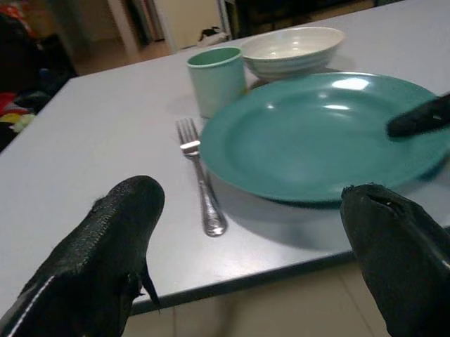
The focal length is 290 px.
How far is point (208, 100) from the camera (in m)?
0.369
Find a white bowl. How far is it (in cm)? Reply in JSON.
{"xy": [274, 62], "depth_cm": 36.5}
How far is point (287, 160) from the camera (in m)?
0.275
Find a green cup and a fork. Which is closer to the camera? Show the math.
Green cup: pixel (216, 69), depth ≈ 34.2 cm
Fork: pixel (214, 226), depth ≈ 23.3 cm
Comparison: 23.3 < 34.2
Answer: fork
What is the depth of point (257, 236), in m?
0.218
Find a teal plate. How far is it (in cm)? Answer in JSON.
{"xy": [302, 138], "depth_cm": 30.0}
